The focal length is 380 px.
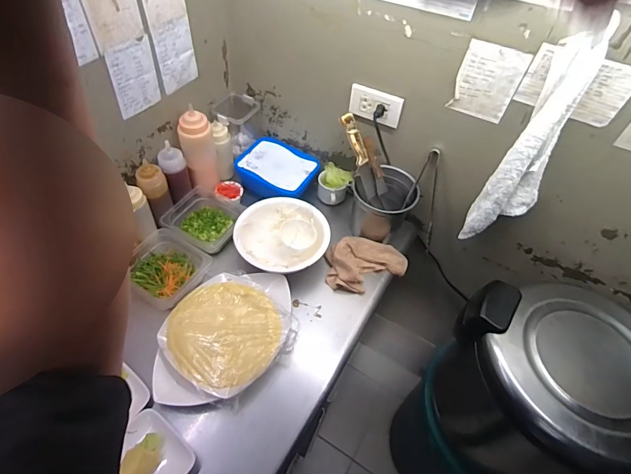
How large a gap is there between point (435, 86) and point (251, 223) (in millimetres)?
498

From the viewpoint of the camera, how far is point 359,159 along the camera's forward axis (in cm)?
90.6

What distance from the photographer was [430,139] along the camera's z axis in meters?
0.853

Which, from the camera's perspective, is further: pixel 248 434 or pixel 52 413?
pixel 248 434

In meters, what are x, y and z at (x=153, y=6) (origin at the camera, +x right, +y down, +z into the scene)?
(-0.311, -0.441, 0.702)

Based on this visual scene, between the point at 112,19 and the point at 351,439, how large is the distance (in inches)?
57.05

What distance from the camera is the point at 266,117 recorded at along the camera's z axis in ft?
3.400

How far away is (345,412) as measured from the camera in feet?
4.731

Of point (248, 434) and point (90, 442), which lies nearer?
point (90, 442)

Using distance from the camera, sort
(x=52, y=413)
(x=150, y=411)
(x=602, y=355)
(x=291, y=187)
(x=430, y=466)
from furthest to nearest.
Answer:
(x=430, y=466), (x=291, y=187), (x=602, y=355), (x=150, y=411), (x=52, y=413)

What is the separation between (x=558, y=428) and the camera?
66.6 cm

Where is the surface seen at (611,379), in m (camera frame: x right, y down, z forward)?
(0.542, 0.261, 0.726)

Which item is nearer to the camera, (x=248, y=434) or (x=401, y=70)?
(x=248, y=434)

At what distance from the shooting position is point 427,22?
2.278 feet

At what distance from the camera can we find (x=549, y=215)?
0.826 m

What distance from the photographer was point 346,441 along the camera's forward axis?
1.403 metres

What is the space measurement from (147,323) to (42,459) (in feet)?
1.760

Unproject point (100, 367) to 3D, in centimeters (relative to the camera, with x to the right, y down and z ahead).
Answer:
(-14.7, 8.9, 24.9)

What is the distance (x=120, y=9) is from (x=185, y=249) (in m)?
0.493

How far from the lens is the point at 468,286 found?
1.041m

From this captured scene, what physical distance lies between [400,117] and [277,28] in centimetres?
34.6

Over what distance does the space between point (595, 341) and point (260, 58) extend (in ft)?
3.115

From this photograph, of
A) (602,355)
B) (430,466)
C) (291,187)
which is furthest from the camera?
(430,466)
